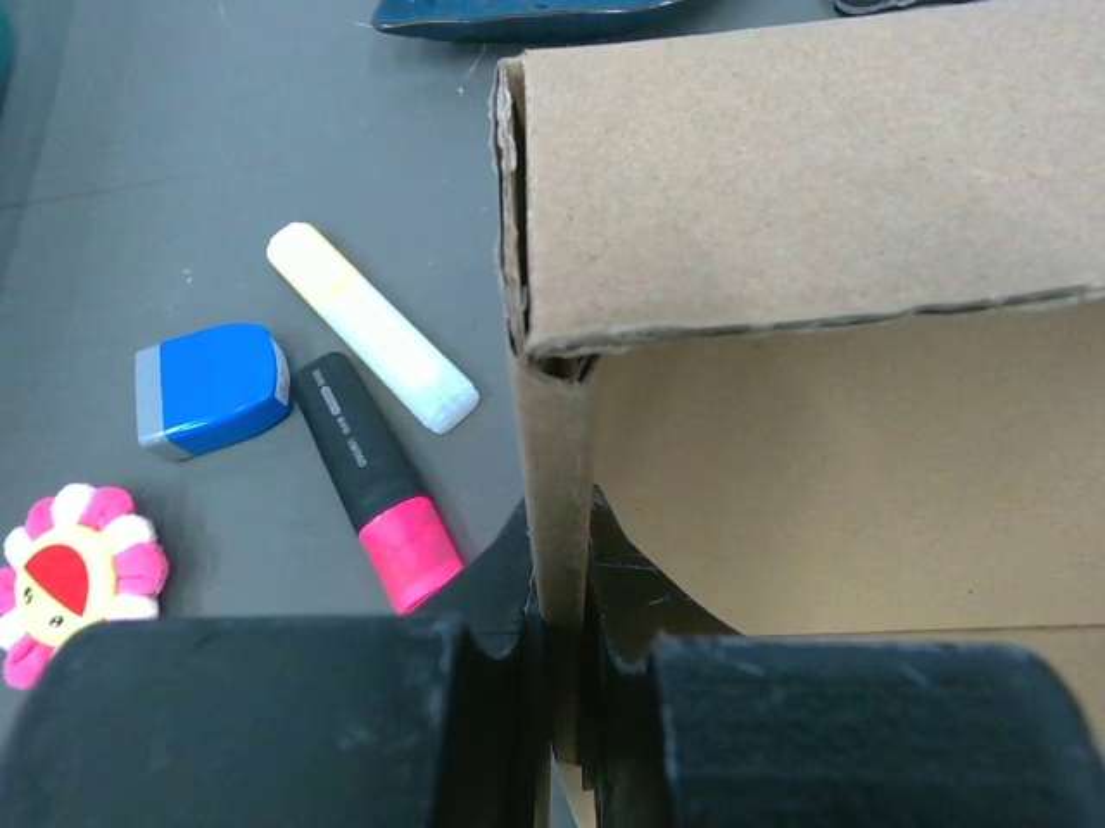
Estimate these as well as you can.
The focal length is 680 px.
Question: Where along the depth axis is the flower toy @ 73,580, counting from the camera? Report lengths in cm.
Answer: 22.3cm

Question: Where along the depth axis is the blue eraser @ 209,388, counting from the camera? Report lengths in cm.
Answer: 24.8cm

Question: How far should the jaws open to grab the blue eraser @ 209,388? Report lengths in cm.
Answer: 5.6cm

